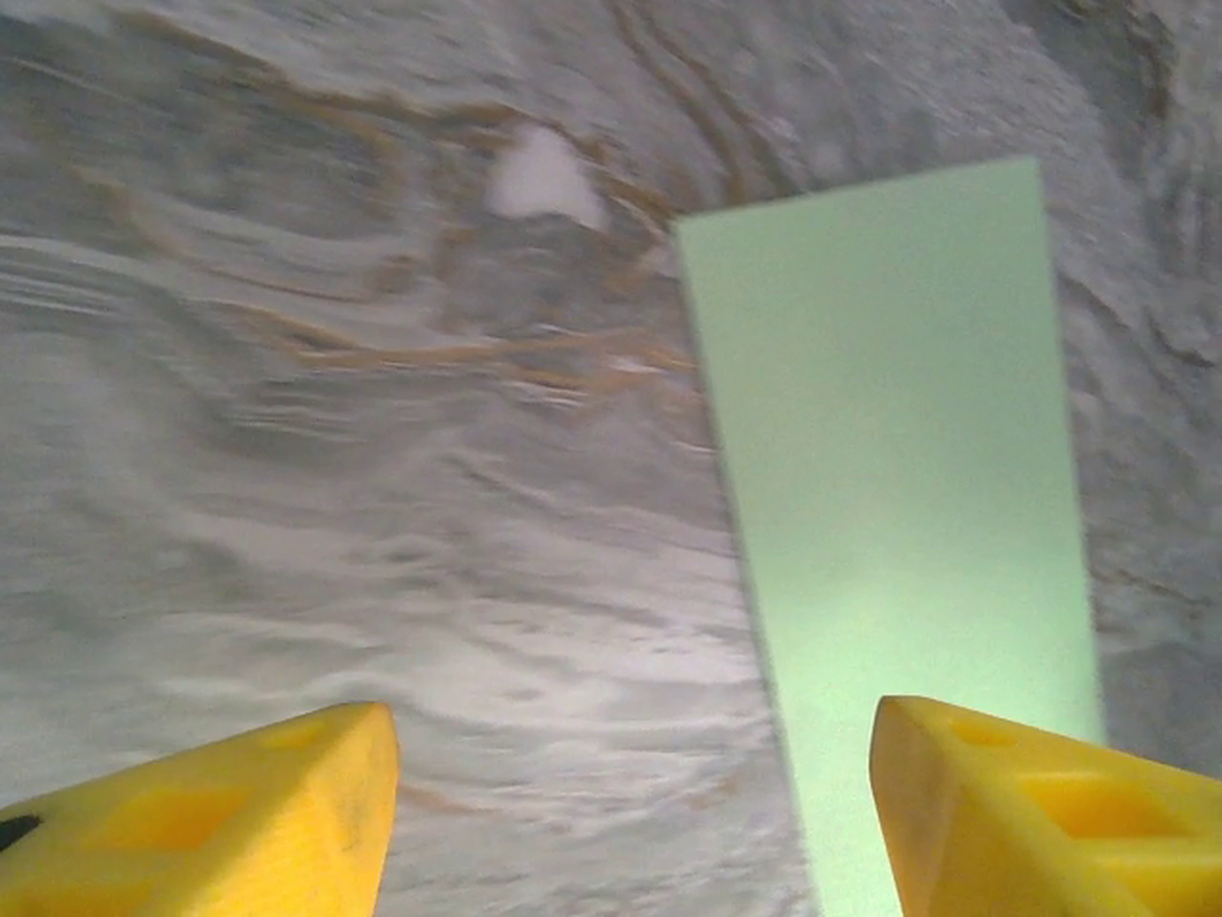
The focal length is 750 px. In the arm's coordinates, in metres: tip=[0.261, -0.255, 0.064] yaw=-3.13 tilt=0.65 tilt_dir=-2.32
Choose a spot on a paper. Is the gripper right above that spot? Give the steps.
Paper: pixel (875, 323)
Spot straight below the gripper: (504, 653)
Error right in the picture ≈ 0.088 m
Error up in the picture ≈ 0.068 m
Picture right, in the arm's axes = (cos(yaw), sin(yaw)) = (cos(-3.13), sin(-3.13)) = (-1.000, -0.012)
Picture up, in the arm's axes = (-sin(yaw), cos(yaw)) = (0.012, -1.000)
Move = error right × picture right + error up × picture up = 0.088 × (-1.000, -0.012) + 0.068 × (0.012, -1.000) = (-0.087, -0.069) m
Target = tip + move = (0.261, -0.255) + (-0.087, -0.069) = (0.174, -0.324) m
Distance to move = √((-0.087)² + (-0.069)²) = 0.111 m
Lined up (within 0.02 m)? 0.111 ≥ 0.02, so no
